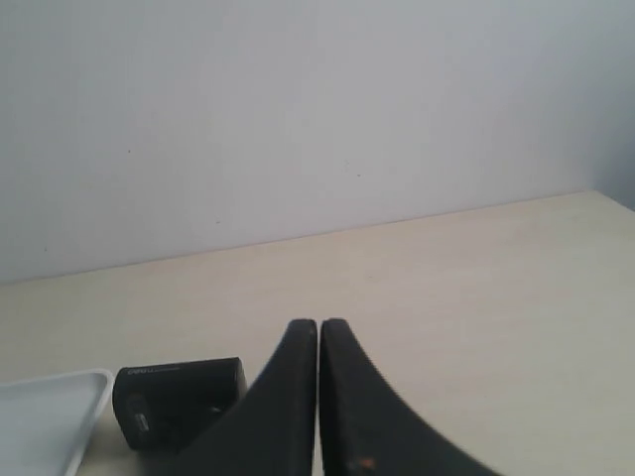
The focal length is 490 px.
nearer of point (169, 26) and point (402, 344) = point (402, 344)
